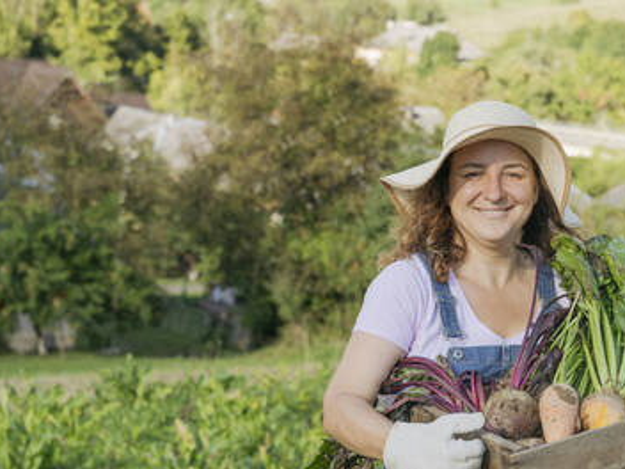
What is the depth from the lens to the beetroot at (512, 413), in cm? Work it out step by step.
Edges: (483, 413), (538, 413)
Physical span across the view ≈ 11.8 cm
Apparent span = 538 − 483 = 55 px
Focal length ≈ 920 px
Distance = focal length × physical span / apparent span = 920 × 11.8 / 55 = 197.4 cm
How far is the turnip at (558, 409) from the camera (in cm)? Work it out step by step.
Edges: (558, 383), (558, 441)
Physical span across the view ≈ 12.0 cm
Apparent span = 441 − 383 = 58 px
Distance = focal length × physical span / apparent span = 920 × 12.0 / 58 = 190.3 cm
